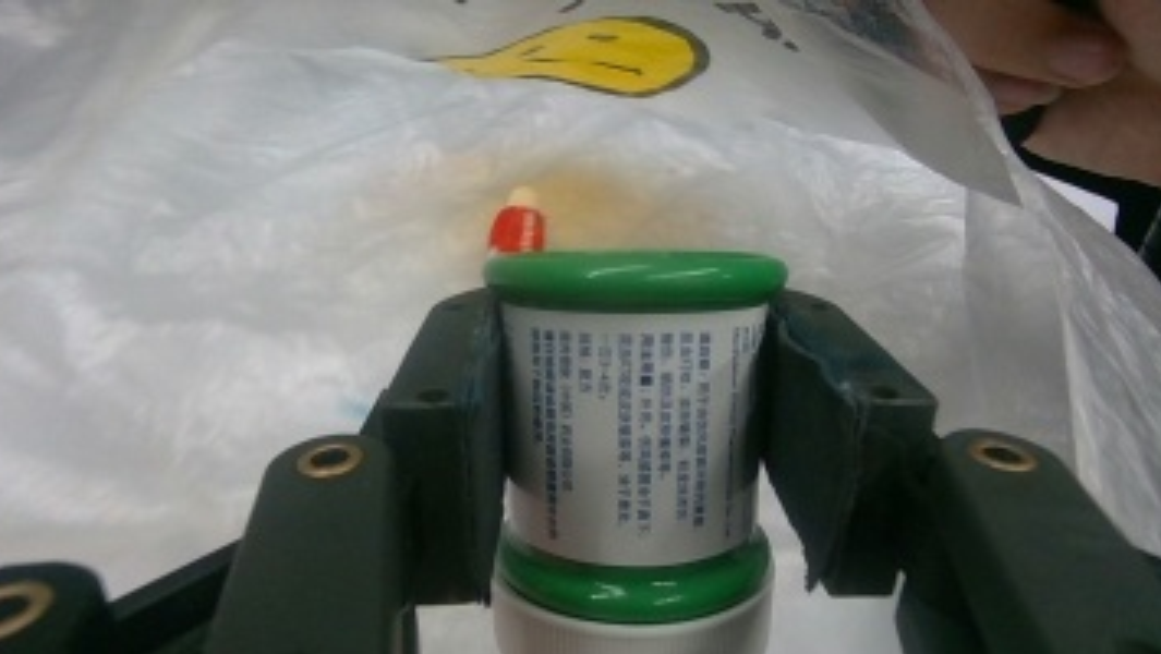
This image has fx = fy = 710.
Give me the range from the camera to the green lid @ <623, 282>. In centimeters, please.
7.3
